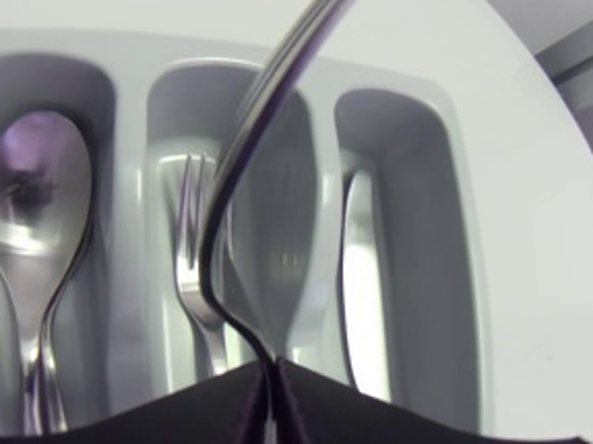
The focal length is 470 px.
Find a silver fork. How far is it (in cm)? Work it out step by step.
Position in the image: (197, 178)
Edges: (187, 158), (203, 345)
Span in pixels = sqrt((203 - 187)^2 + (345 - 158)^2) = 188 px
Physical span ≈ 7.5 cm
Distance = focal length * physical span / span in pixels = 470 * 7.5 / 188 = 18.8 cm
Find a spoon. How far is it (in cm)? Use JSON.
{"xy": [36, 186], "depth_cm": 14.6}
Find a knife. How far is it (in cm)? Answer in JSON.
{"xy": [362, 273], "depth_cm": 21.1}
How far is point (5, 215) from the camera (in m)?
0.142
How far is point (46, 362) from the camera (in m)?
0.149
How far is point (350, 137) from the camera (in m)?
0.202
